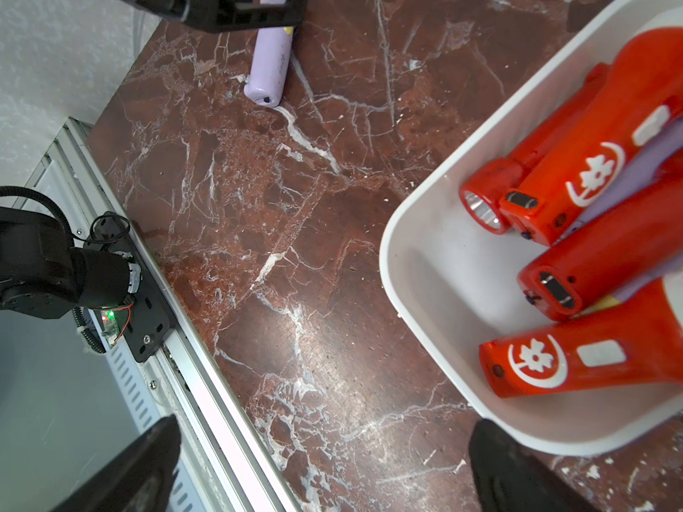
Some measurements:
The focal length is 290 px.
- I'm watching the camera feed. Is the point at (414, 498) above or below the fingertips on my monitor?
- Below.
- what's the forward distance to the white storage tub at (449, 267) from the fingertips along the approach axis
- 15.4 centimetres.
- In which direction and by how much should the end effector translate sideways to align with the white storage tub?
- Right: 10.4 centimetres.
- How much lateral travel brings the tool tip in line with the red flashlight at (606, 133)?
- Right: 15.2 centimetres.
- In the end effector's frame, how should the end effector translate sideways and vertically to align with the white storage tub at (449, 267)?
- Right: 10.4 centimetres, then down: 2.4 centimetres.
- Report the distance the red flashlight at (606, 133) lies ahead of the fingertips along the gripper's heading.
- 10.9 centimetres.
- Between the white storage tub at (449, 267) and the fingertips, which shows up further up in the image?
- The white storage tub at (449, 267).
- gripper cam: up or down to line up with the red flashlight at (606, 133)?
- Up.
